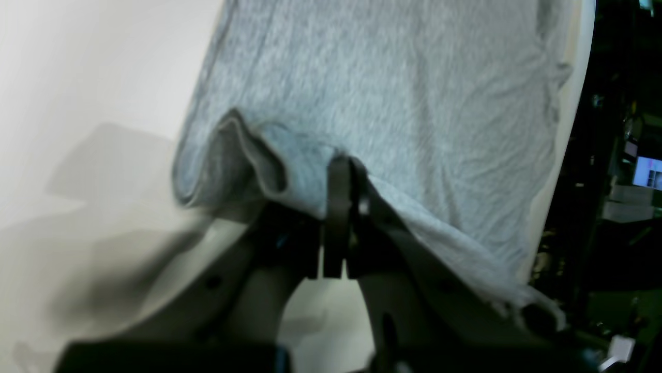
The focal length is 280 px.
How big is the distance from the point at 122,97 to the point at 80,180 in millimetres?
36

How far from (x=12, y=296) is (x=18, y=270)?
0.034ft

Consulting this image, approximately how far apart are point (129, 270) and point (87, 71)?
0.08 metres

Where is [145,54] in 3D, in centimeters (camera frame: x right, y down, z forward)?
(-7.8, -5.5, 11.4)

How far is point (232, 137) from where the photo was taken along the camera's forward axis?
12.2 centimetres

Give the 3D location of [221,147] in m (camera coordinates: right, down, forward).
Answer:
(-0.050, -0.018, 0.122)

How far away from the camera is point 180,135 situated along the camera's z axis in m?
0.12

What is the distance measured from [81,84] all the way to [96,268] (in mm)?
73

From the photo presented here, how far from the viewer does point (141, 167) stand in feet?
0.39

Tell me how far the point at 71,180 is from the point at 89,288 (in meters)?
0.04

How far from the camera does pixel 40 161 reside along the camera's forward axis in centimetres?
10.1

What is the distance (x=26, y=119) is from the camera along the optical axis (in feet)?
0.32

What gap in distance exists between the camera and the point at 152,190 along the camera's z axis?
124 mm

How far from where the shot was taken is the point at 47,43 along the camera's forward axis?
0.10 m

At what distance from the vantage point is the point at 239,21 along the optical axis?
0.13 metres

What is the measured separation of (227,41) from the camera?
129 millimetres

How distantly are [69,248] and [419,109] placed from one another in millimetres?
207

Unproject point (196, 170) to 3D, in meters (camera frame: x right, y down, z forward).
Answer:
(-0.060, -0.008, 0.121)
